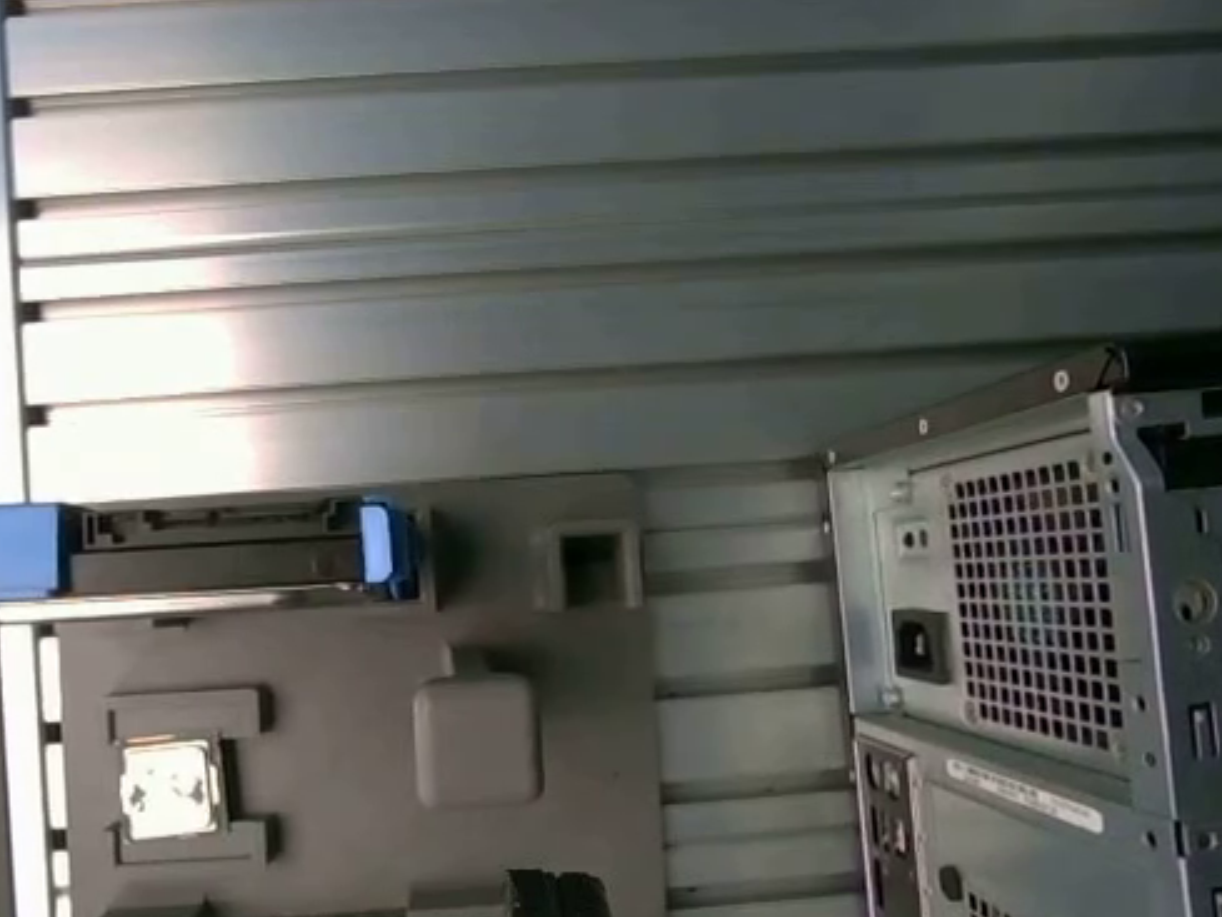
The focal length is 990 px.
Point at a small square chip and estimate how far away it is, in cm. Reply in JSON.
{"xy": [168, 790], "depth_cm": 35.0}
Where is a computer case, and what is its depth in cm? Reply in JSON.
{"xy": [1040, 685], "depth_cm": 27.3}
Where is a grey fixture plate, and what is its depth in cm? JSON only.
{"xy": [356, 685], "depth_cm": 36.5}
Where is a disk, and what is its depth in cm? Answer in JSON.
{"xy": [218, 550], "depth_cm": 21.8}
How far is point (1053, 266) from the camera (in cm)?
38.2
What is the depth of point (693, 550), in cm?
37.5
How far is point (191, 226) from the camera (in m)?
0.376
